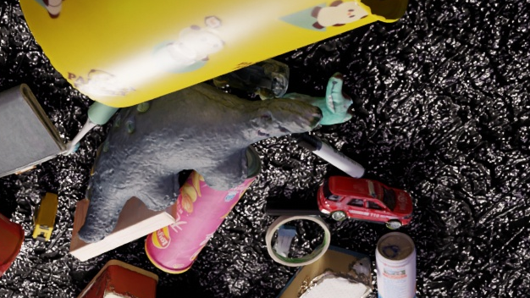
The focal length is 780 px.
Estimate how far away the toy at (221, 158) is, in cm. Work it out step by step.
Edges: (87, 206), (322, 113)
Physical size parallel to the image plane ≈ 28.1 cm
Size in pixels = √((322 − 87)² + (206 − 113)²) = 253 px
Depth = focal length × physical size / size in pixels = 780 × 28.1 / 253 = 86.6 cm
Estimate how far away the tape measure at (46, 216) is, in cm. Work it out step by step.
Edges: (54, 193), (45, 240)
Physical size parallel to the image plane ≈ 6.3 cm
Size in pixels = √((54 − 45)² + (240 − 193)²) = 48 px
Depth = focal length × physical size / size in pixels = 780 × 6.3 / 48 = 102.4 cm
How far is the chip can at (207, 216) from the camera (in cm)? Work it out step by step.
Edges: (250, 148), (160, 270)
Physical size parallel to the image plane ≈ 19.1 cm
Size in pixels = √((250 − 160)² + (270 − 148)²) = 152 px
Depth = focal length × physical size / size in pixels = 780 × 19.1 / 152 = 98.0 cm
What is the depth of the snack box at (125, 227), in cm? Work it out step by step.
Edges: (70, 253), (169, 212)
Physical size parallel to the image plane ≈ 13.7 cm
Size in pixels = √((169 − 70)² + (253 − 212)²) = 107 px
Depth = focal length × physical size / size in pixels = 780 × 13.7 / 107 = 99.9 cm
